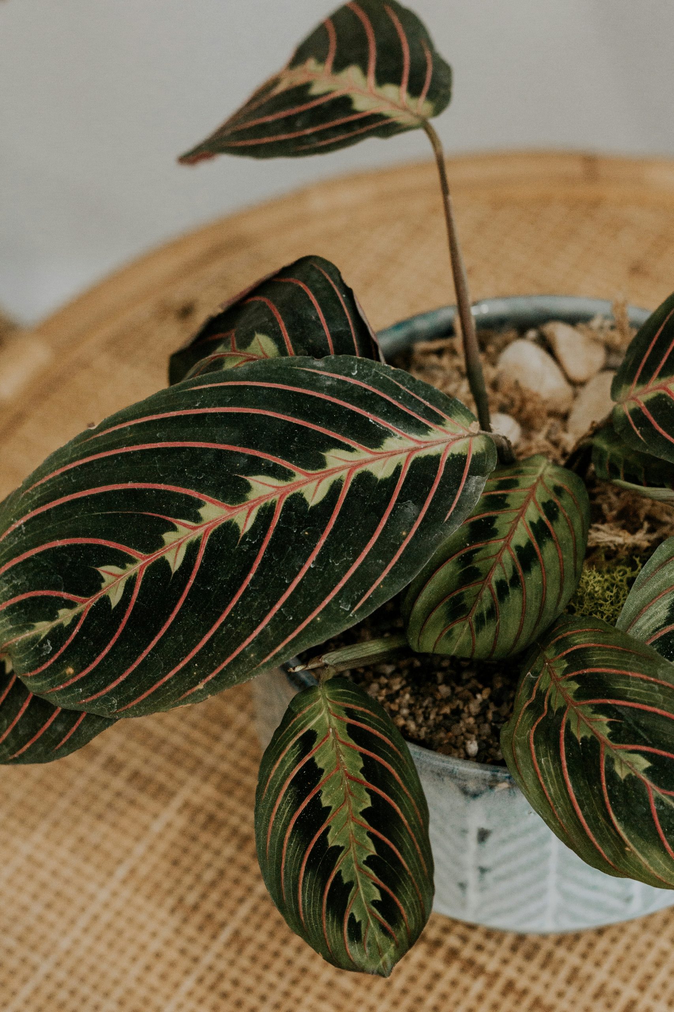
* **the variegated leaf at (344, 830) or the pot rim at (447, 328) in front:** The variegated leaf.
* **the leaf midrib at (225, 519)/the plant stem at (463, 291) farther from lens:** The plant stem.
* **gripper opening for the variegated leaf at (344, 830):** 1.5 inches.
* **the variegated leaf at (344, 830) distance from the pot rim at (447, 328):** 6.2 inches.
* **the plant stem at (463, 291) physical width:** 0.1 inches.
